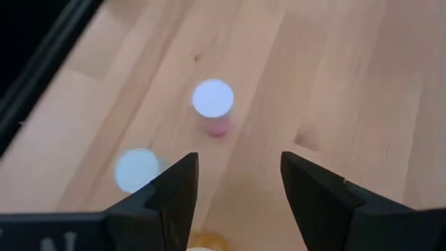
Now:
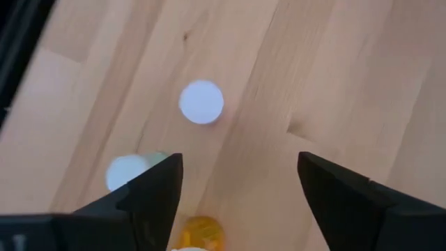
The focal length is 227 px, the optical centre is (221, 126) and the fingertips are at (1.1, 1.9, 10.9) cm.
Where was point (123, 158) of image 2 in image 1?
[133, 150]
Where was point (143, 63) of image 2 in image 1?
[157, 79]
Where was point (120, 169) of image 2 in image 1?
[130, 165]
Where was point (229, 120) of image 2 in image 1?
[236, 133]
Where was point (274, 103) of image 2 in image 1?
[279, 116]
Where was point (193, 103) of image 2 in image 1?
[205, 97]
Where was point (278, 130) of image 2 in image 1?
[285, 140]
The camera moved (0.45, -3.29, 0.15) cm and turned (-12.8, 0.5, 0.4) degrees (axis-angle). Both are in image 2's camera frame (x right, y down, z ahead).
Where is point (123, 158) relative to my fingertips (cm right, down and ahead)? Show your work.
Match in image 1: (133, 150)
Lens distortion: small
Without the rotation = (133, 150) rotated by (12.8, -0.5, -0.4) degrees = (131, 100)
Disparity in y = 100 - 158 = -58 px
Pixels from centre = 100 - 126 = -26 px
Depth = (focal length · move down - pixels from centre · move ahead) / disparity = (227 · (-3.29) - (-26) · 0.15) / (-58) = (-746.83 - (-3.9)) / (-58) = -742.93 / (-58) = 12.8 cm
Right of the camera = (x - centre x) · depth / focal length = (123 - 221) · 12.8 / 227 = -5.5 cm
Down from the camera = (y - centre y) · depth / focal length = (158 - 126) · 12.8 / 227 = 1.8 cm
Offset = (right, down, depth) - fingertips = (-5.5, 1.8, 12.8) - (1.1, 1.9, 10.9) = (-6.6, -0.1, 1.9) cm
Would the fingertips close on that exact spot? no
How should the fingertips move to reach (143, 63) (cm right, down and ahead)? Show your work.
Match in image 1: (157, 79)
Lens distortion: small
Without the rotation = (157, 79) rotated by (12.8, -0.5, -0.4) degrees = (149, 23)
Disparity in y = 23 - 63 = -40 px
Pixels from centre = 23 - 126 = -103 px
Depth = (focal length · move down - pixels from centre · move ahead) / disparity = (227 · (-3.29) - (-103) · 0.15) / (-40) = (-746.83 - (-15.45)) / (-40) = -731.38 / (-40) = 18.3 cm
Right of the camera = (x - centre x) · depth / focal length = (143 - 221) · 18.3 / 227 = -6.3 cm
Down from the camera = (y - centre y) · depth / focal length = (63 - 126) · 18.3 / 227 = -5.1 cm
Offset = (right, down, depth) - fingertips = (-6.3, -5.1, 18.3) - (1.1, 1.9, 10.9) = (-7.4, -7.0, 7.4) cm
Would the fingertips close on that exact spot? no
